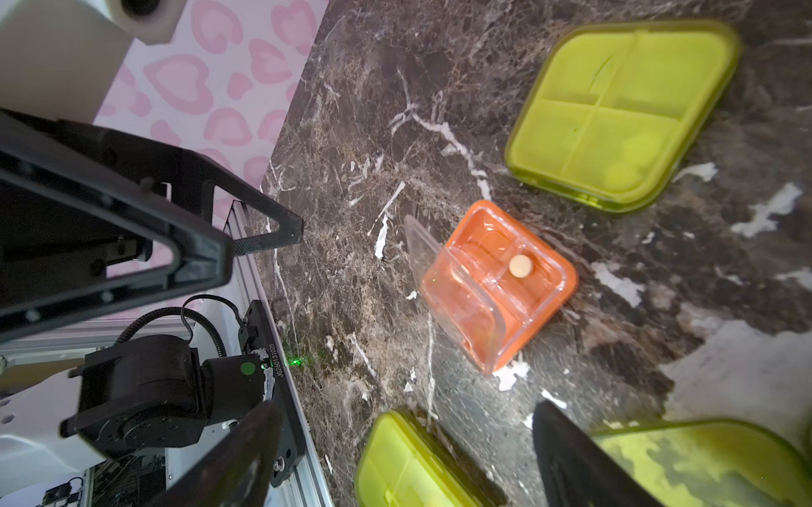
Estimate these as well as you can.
Let me know the depth of the lime-lidded pillbox at pixel <630, 85>. (Unit: metres) Roughly is fine.
0.12
Determine whether the lime-lidded pillbox at pixel <630, 85> is wider than 0.05 meters. Reply YES or NO.
YES.
